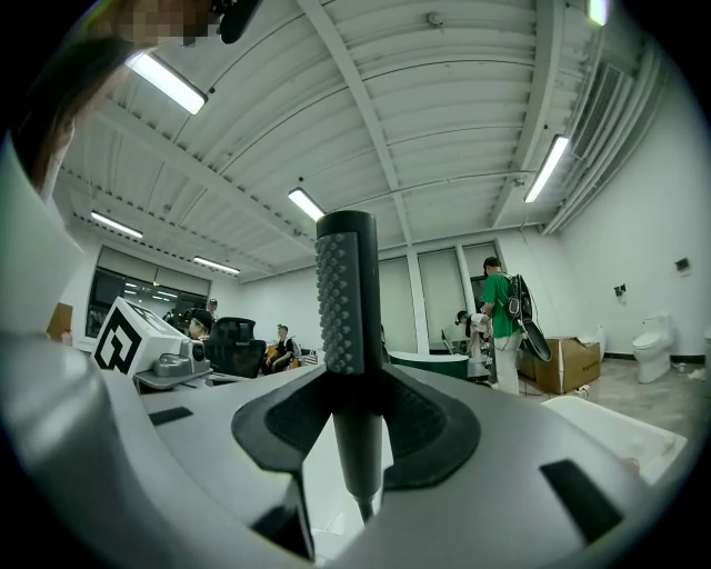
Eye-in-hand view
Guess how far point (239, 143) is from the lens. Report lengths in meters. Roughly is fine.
approx. 1.27 m

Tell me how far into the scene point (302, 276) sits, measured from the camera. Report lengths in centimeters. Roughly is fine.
approx. 436 cm

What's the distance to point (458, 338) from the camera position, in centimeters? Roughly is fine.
approx. 280 cm

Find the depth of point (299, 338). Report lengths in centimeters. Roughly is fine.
approx. 395 cm

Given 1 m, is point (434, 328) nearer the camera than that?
no

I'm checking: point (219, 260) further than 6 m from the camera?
no

